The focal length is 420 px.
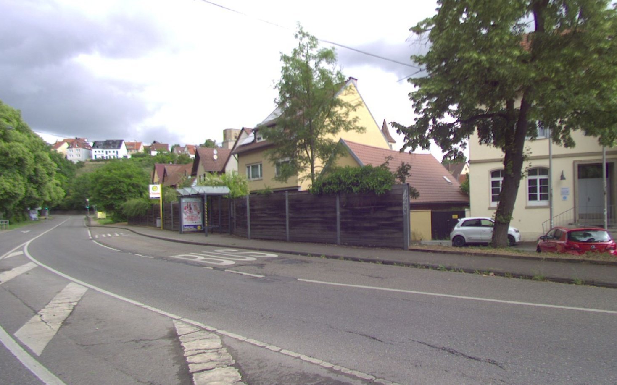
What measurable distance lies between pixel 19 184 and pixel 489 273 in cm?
5745

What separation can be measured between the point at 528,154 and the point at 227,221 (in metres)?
17.0

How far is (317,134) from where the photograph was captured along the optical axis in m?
16.6

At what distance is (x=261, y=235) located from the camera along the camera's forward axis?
1908cm

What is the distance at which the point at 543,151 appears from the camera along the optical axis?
22.7 meters

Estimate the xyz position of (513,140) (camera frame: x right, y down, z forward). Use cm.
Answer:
(685, -170, 1366)

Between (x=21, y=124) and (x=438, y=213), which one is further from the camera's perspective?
(x=21, y=124)

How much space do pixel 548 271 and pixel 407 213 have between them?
5142 millimetres

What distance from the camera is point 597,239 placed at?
41.7 ft

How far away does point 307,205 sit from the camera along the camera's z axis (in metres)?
16.7

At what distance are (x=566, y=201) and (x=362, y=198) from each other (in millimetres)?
14457

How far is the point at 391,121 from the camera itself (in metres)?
15.3

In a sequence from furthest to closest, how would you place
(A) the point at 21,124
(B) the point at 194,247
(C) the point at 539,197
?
(A) the point at 21,124, (C) the point at 539,197, (B) the point at 194,247

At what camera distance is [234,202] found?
902 inches

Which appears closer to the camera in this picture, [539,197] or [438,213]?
[438,213]

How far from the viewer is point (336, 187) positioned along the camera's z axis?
15084 mm

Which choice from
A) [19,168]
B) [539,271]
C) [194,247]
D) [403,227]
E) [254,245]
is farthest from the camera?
[19,168]

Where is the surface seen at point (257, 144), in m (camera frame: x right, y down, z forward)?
(-4.45, -4.12, 37.53)

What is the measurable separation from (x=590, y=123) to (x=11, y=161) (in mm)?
57586

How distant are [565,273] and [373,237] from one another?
6703 mm

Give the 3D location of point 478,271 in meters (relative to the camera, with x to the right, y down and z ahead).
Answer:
(3.81, 1.72, 9.11)

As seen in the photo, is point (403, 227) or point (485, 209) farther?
point (485, 209)

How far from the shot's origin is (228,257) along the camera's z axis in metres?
14.4
